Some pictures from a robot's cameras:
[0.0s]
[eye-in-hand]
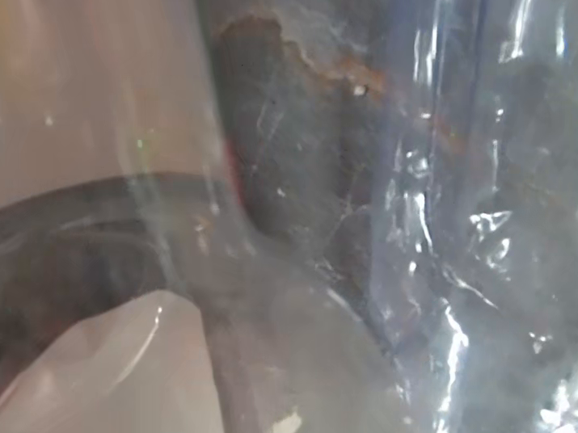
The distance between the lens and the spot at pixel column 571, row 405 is 101 mm.
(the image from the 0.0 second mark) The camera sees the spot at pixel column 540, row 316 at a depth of 97 mm.
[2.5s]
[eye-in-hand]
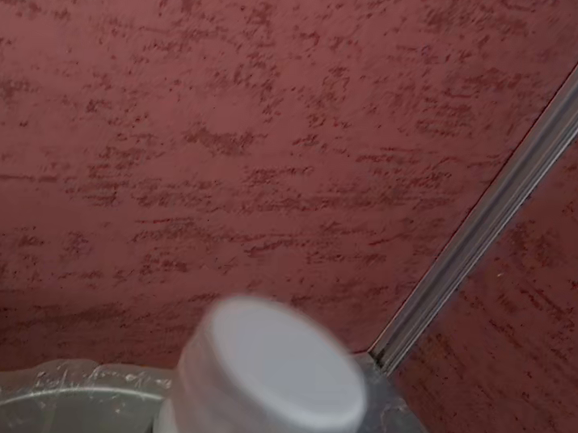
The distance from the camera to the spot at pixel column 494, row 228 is 789 mm.
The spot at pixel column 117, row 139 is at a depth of 394 mm.
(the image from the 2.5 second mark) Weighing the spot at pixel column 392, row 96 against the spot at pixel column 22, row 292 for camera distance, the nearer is the spot at pixel column 22, row 292.
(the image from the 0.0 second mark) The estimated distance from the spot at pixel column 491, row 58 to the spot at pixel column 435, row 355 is 49 mm.
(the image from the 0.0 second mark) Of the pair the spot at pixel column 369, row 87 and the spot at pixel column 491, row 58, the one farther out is the spot at pixel column 369, row 87.
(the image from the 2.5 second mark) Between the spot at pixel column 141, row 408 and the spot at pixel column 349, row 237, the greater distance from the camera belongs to the spot at pixel column 349, row 237.
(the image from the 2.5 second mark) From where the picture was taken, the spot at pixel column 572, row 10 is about 624 mm away.
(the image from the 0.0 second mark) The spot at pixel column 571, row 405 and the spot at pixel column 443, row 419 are 20 mm apart.
